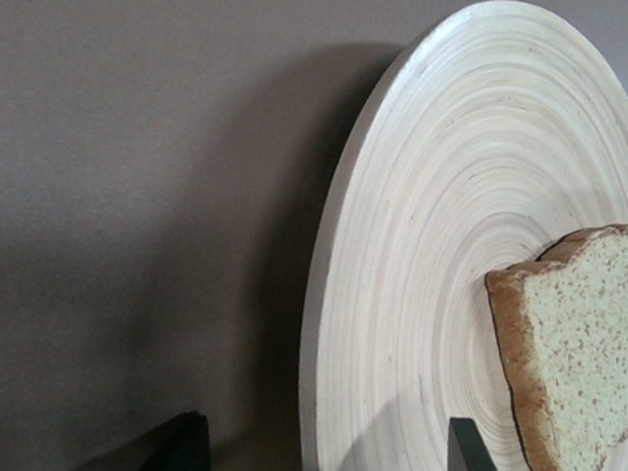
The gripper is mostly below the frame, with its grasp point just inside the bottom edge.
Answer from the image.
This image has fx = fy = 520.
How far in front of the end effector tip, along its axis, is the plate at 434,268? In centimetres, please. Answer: In the pointing direction, the distance still to close between the jaws and the plate at 434,268 is 5.0 centimetres.
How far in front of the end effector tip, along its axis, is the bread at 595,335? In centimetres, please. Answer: In the pointing direction, the distance still to close between the jaws and the bread at 595,335 is 10.4 centimetres.
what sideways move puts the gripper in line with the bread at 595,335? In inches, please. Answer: The left/right gap between the gripper fingers and the bread at 595,335 measures 5.2 inches to the right.
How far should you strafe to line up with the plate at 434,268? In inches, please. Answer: The arm's lateral step to align the jaws with the plate at 434,268 is 1.6 inches to the right.
